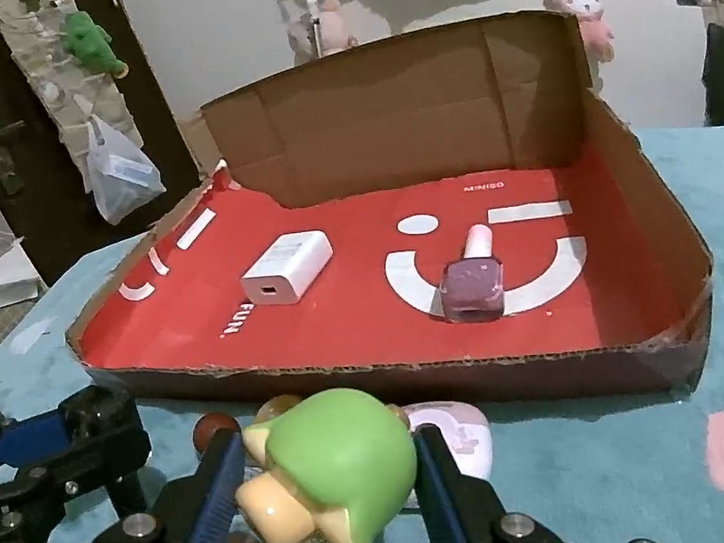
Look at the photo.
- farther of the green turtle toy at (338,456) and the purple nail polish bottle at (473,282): purple nail polish bottle
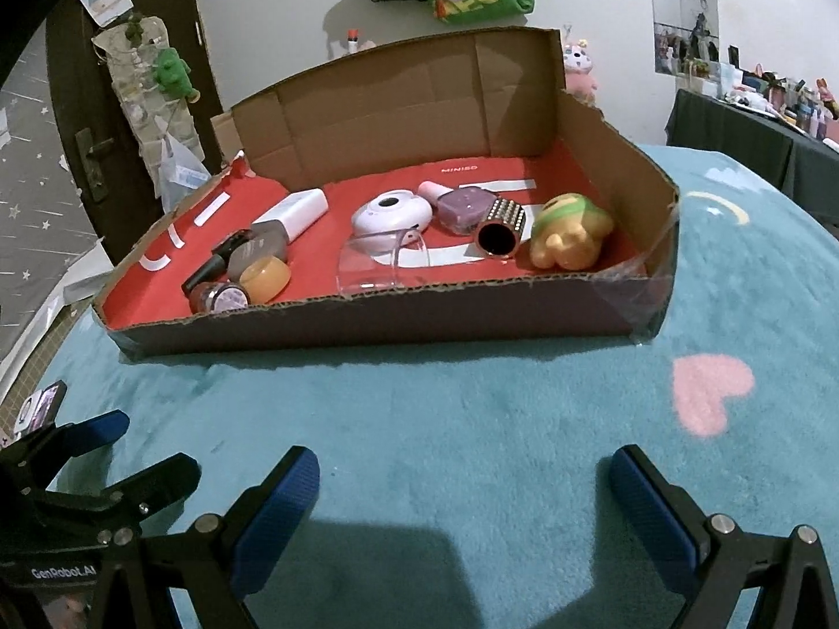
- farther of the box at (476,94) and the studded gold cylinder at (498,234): box
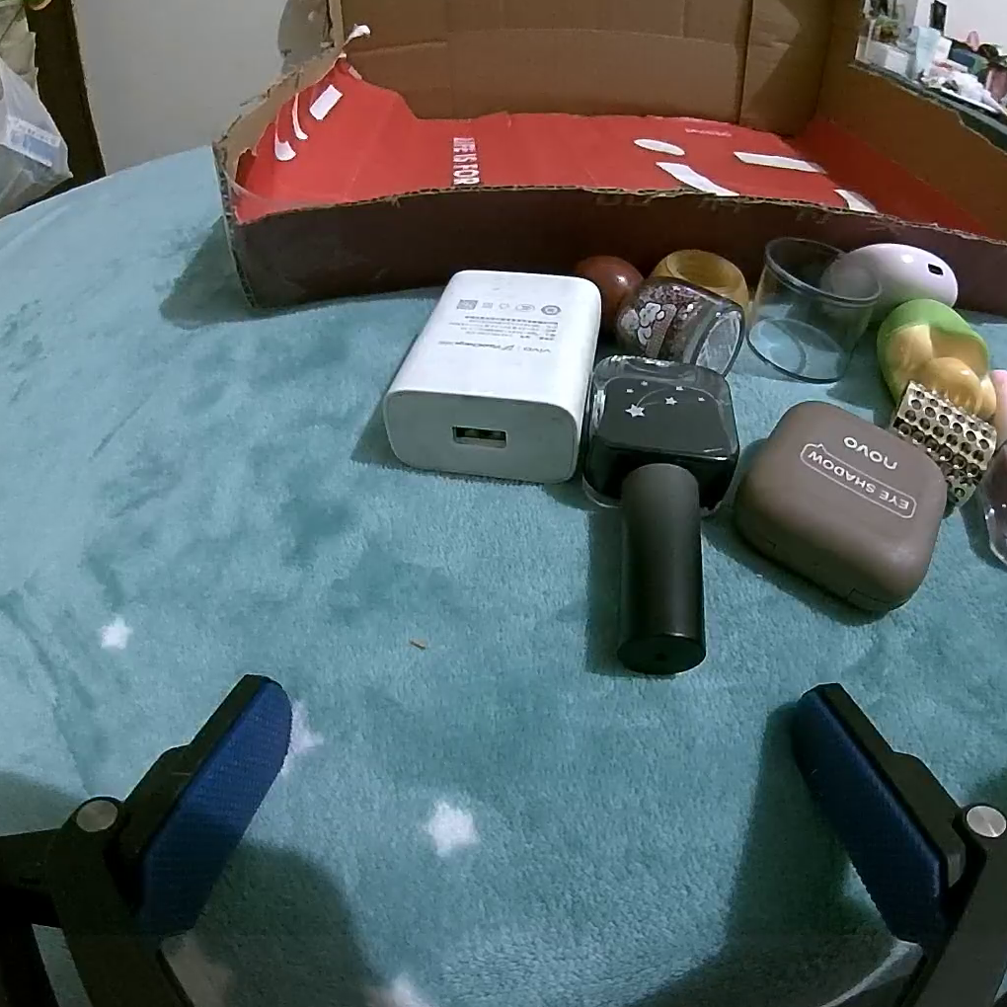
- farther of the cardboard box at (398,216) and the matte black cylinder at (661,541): cardboard box
